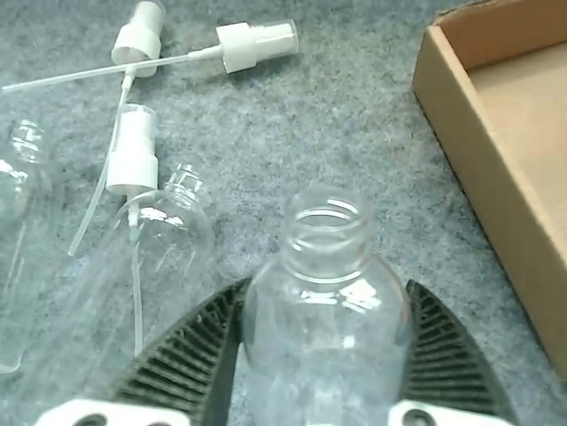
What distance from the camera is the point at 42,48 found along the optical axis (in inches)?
9.33

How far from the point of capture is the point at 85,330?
177mm

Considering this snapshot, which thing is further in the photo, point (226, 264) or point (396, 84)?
point (396, 84)

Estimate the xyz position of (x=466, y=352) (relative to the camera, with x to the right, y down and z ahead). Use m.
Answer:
(0.039, 0.032, 0.091)

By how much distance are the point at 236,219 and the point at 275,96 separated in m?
0.07

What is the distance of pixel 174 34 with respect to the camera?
0.23 meters

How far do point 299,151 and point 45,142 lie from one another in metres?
0.13

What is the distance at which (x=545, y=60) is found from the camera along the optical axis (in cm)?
20.9

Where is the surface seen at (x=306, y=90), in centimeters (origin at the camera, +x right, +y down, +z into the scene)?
(0.7, -6.6, 21.4)

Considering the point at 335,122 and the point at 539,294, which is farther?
the point at 335,122

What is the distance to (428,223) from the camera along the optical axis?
0.18 m

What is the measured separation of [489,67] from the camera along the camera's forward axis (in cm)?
21.0

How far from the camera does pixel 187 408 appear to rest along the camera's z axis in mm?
79

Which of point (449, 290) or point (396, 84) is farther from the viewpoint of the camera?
point (396, 84)

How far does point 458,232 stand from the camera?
0.18 m

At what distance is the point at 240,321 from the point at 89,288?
10.3cm

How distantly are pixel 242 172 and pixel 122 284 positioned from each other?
0.08m

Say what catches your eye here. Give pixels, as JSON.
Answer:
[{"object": "uncapped bottle", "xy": [327, 253]}]
